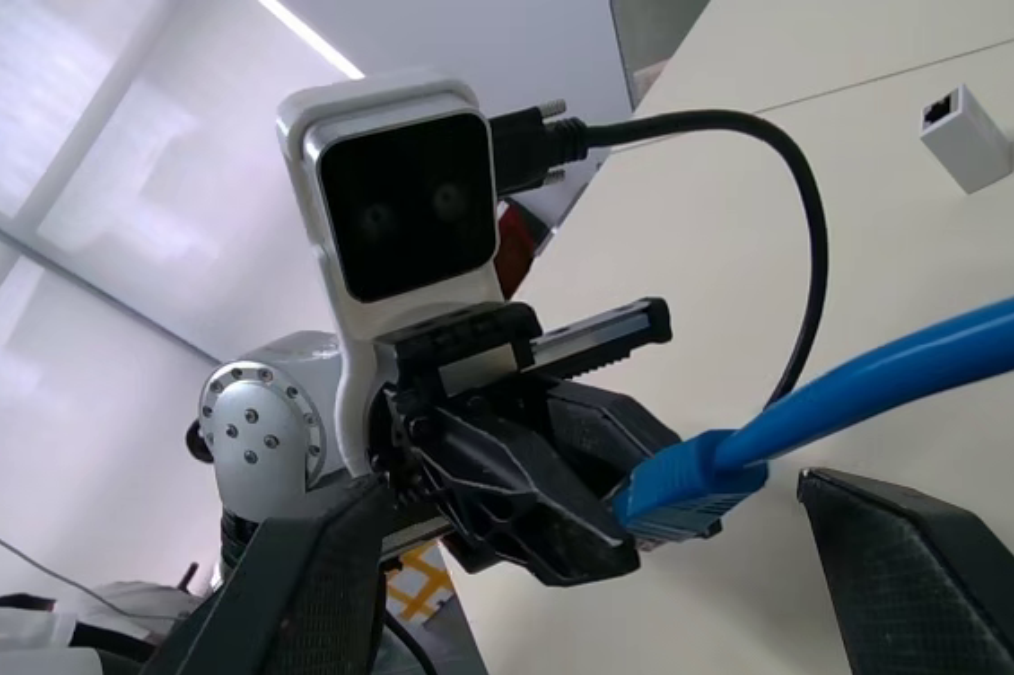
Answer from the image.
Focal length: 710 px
[INFO] the white coupler major axis length: 3.8 centimeters
[INFO] the white coupler camera depth: 25.6 centimeters
